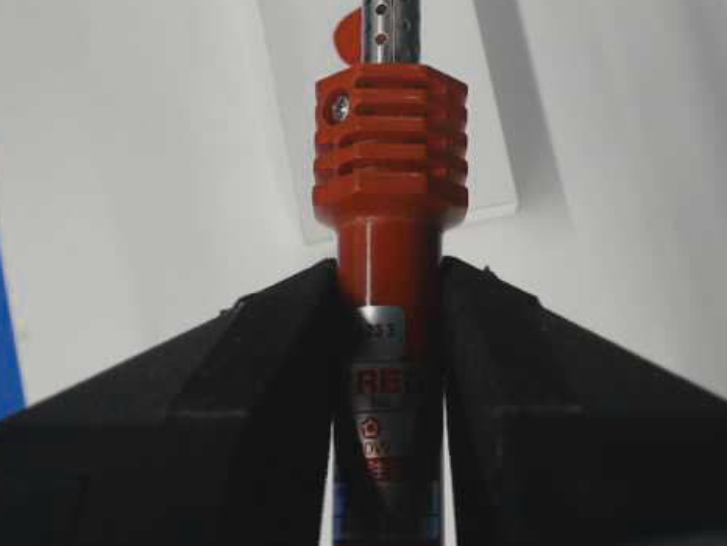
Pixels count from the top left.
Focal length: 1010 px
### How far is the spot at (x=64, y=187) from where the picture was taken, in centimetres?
28.1 cm

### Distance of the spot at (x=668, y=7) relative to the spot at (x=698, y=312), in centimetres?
8.4 cm

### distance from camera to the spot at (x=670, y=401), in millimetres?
84 mm

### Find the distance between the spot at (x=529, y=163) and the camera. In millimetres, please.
270 mm

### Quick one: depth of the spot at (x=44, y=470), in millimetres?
74 mm

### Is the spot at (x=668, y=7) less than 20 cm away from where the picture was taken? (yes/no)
no

